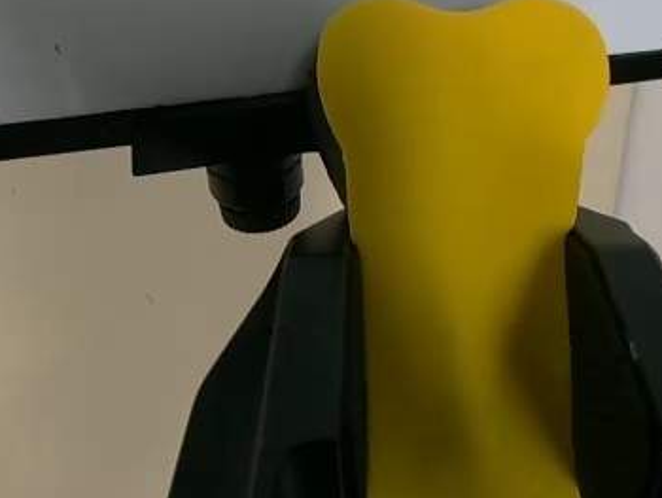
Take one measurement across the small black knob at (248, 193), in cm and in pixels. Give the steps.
Real size ≈ 1.2 cm
Opposite edges: (214, 199), (302, 186)
Size in pixels = √((302 - 214)² + (199 - 186)²) = 89 px
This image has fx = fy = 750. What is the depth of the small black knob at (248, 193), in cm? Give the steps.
Depth = focal length · real size / size in pixels = 750 · 1.2 / 89 = 10.1 cm
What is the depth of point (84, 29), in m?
0.09
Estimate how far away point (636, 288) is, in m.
0.08
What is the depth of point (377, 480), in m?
0.09
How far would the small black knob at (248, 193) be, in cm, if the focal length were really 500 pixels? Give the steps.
Depth = focal length · real size / size in pixels = 500 · 1.2 / 89 = 6.7 cm
